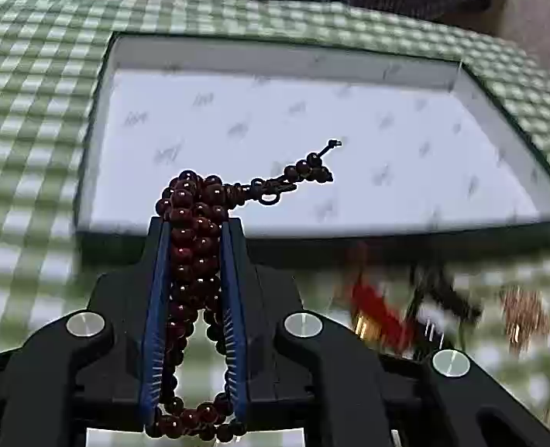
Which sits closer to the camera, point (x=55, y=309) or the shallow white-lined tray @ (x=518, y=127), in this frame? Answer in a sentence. Looking at point (x=55, y=309) and the shallow white-lined tray @ (x=518, y=127), the camera sits closer to point (x=55, y=309).
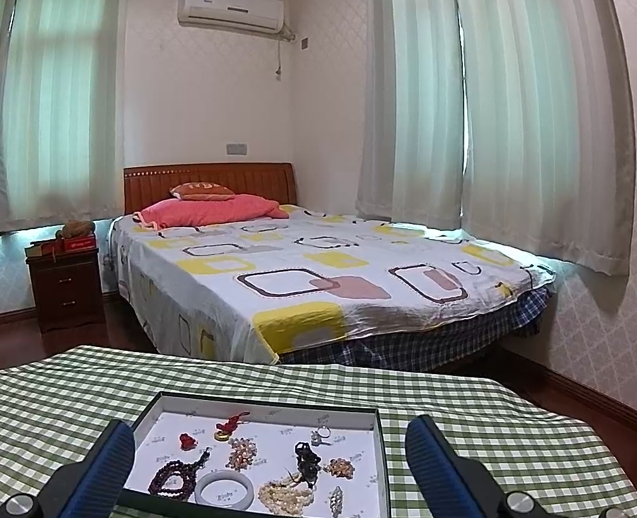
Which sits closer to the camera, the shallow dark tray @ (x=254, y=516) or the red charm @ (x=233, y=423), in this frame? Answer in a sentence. Looking at the shallow dark tray @ (x=254, y=516) and the red charm @ (x=233, y=423), the camera sits closer to the shallow dark tray.
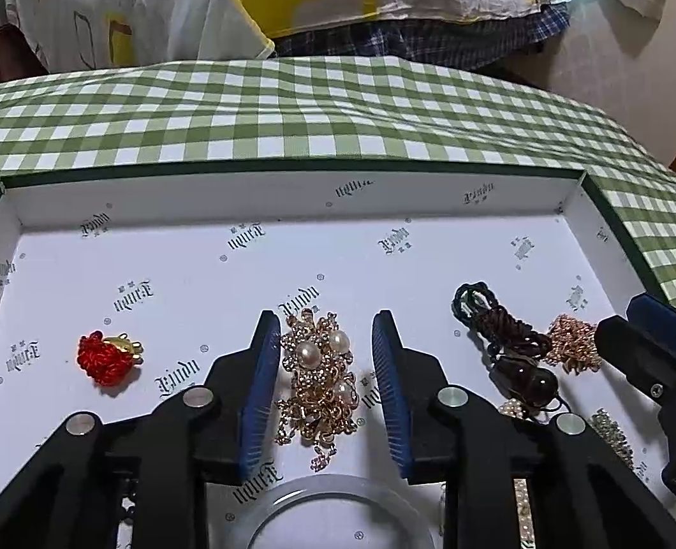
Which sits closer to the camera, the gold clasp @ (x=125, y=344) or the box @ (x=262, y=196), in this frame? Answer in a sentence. Looking at the gold clasp @ (x=125, y=344) and the box @ (x=262, y=196), the camera sits closer to the gold clasp.
